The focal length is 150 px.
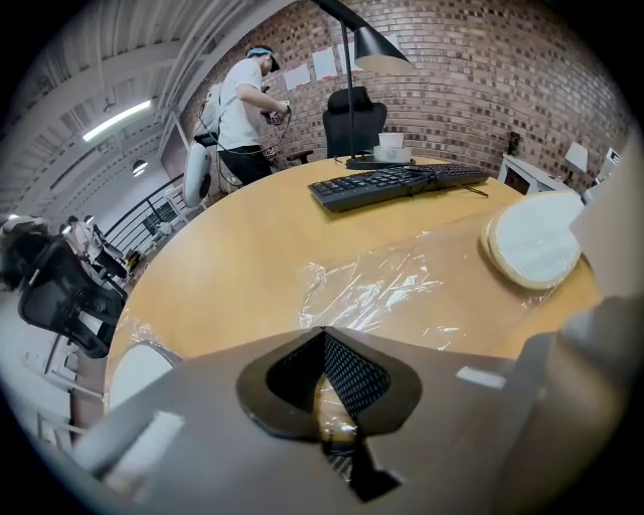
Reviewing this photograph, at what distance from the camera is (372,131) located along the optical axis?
2.876 ft

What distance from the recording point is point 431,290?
0.11m

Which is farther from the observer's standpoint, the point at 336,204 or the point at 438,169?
the point at 438,169

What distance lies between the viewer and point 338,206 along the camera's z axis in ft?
0.71

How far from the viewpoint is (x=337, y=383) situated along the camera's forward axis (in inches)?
3.25

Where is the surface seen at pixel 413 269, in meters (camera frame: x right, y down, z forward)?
(0.087, 0.012, 0.132)

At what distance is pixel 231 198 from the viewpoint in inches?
16.98

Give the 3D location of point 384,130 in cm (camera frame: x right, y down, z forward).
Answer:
(56.9, -115.0, 108.4)

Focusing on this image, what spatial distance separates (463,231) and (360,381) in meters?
0.21

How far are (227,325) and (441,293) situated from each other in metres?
0.20

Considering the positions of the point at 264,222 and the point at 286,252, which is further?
the point at 264,222

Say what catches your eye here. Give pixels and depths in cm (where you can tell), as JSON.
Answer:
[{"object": "plastic bag", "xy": [388, 291], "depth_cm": 12.2}, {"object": "person", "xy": [242, 105]}]

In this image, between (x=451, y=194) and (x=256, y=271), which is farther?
(x=451, y=194)

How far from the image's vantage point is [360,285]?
133mm

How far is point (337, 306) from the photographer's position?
123 mm

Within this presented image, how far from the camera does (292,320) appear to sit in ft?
0.40

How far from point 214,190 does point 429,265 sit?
4.50 metres

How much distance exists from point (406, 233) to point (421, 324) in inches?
4.48
